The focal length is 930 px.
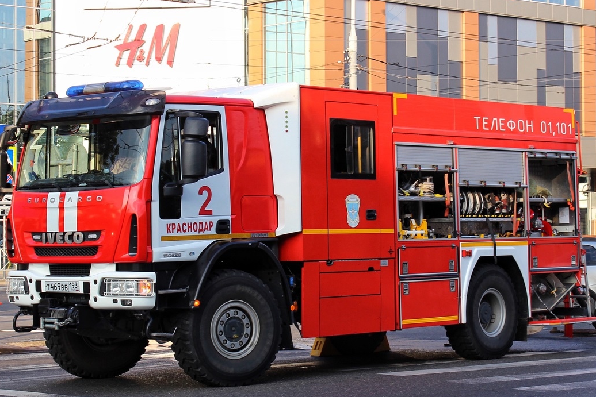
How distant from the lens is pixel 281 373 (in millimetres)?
10682

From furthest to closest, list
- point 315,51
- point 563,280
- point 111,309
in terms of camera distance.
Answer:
point 315,51 → point 563,280 → point 111,309

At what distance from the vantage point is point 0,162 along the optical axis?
10150 mm

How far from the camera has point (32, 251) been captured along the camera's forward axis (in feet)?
31.2

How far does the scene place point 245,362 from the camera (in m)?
9.48

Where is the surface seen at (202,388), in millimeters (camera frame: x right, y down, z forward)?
(-949, 1898, 9286)

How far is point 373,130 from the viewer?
10953 mm

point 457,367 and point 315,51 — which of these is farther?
point 315,51

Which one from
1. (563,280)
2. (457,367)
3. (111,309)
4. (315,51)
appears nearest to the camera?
(111,309)

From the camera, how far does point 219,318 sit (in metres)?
9.39

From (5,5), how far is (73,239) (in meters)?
38.6

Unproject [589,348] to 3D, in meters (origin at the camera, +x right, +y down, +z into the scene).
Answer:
(4.18, 2.15, 13.31)

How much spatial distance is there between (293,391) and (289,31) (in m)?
33.4

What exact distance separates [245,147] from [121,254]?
1843 millimetres

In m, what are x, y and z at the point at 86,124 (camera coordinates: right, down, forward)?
(-2.14, -0.74, 9.42)

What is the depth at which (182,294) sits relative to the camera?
29.9 feet

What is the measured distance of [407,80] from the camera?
41.4 m

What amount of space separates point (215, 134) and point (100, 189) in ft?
4.42

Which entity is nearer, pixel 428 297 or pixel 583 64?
pixel 428 297

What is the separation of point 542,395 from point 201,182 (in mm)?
3893

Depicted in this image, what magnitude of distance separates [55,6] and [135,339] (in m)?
37.9

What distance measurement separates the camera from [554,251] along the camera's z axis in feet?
42.7

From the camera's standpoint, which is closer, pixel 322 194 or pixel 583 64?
pixel 322 194
